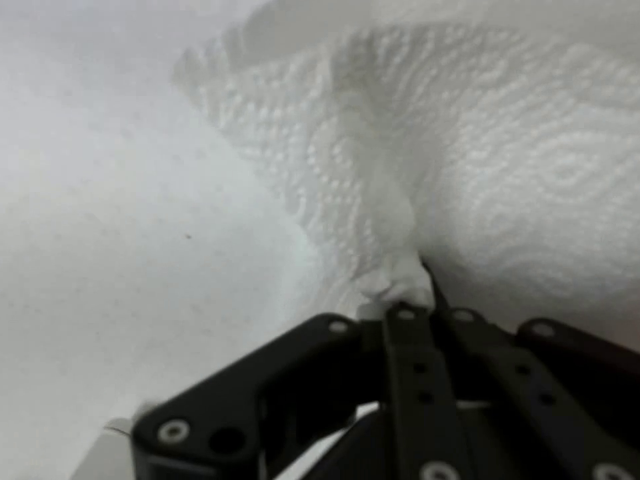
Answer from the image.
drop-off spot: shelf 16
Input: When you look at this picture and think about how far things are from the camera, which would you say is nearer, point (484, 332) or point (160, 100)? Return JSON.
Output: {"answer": "point (484, 332)"}
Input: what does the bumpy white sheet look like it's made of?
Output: it looks like it's made of soft, embossed paper.
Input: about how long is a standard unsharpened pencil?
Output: about 19 cm
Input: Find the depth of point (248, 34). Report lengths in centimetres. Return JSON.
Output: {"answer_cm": 13.8}
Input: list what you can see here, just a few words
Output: paper towel, black gripper, white surface
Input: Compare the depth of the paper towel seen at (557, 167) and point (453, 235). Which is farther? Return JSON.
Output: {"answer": "point (453, 235)"}
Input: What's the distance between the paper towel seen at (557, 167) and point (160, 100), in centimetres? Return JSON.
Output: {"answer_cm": 12.1}
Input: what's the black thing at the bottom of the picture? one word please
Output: gripper
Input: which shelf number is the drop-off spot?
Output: shelf 16
